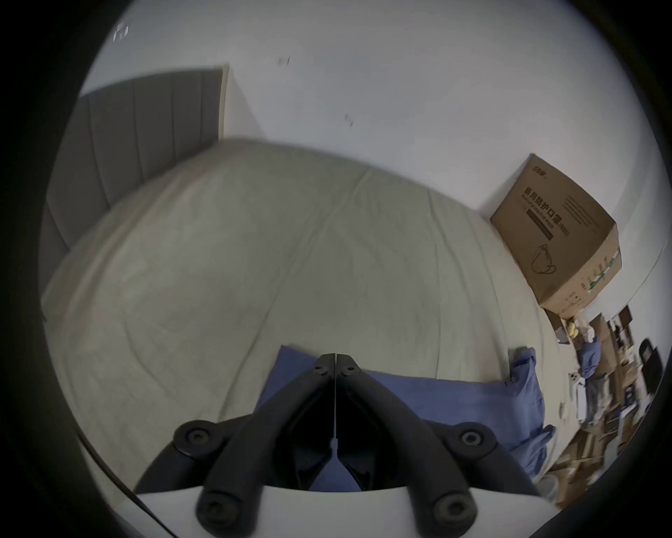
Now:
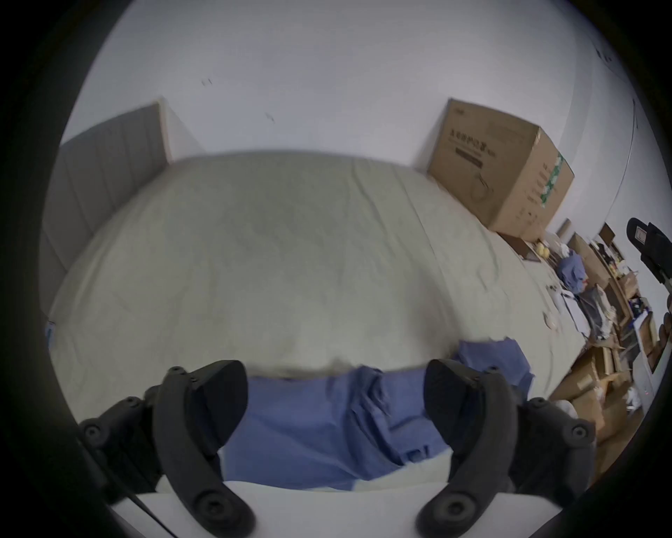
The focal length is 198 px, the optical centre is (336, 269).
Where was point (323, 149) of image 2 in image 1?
[397, 170]
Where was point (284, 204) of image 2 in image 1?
[370, 246]
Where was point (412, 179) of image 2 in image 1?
[483, 232]
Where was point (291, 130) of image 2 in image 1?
[368, 140]
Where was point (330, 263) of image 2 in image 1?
[427, 355]
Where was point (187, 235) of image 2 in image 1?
[239, 264]
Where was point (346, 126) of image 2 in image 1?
[428, 152]
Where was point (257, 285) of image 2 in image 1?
hidden
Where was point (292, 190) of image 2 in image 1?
[376, 225]
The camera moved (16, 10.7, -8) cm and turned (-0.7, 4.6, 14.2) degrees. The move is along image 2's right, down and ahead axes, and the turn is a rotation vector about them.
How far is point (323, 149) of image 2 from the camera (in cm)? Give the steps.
Match in image 1: (397, 170)
Lens distortion: too large to triangulate
Estimated depth: about 91.6 cm
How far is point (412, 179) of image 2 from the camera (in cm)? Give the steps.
Match in image 1: (483, 232)
Lens distortion: too large to triangulate
Estimated depth: about 83.1 cm
